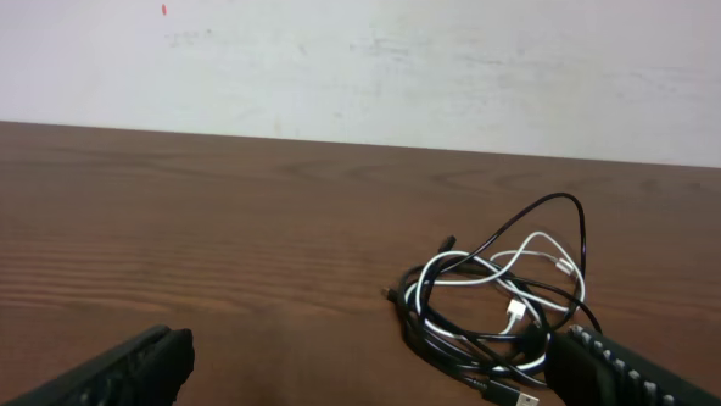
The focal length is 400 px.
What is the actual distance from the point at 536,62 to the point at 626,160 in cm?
24.1

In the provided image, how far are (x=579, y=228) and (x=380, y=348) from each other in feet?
1.000

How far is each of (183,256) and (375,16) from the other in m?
0.383

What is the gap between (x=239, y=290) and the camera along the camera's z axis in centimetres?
33.2

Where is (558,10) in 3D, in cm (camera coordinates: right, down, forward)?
(26.7, -26.0, 52.6)

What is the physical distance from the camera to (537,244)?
423mm

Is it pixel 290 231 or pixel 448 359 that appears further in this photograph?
pixel 290 231

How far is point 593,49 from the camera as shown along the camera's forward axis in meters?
0.550

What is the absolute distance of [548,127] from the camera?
1.979 ft

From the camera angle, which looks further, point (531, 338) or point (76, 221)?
point (76, 221)

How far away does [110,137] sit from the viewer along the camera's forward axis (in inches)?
22.09

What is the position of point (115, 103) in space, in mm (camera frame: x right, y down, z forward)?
(-348, -142, 569)

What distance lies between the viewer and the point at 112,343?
27.9 centimetres

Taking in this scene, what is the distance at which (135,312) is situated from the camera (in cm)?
30.3

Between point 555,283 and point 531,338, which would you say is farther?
point 555,283

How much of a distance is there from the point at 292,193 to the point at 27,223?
0.842 ft

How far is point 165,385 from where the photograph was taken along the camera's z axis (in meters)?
0.092

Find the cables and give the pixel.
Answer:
(497, 309)
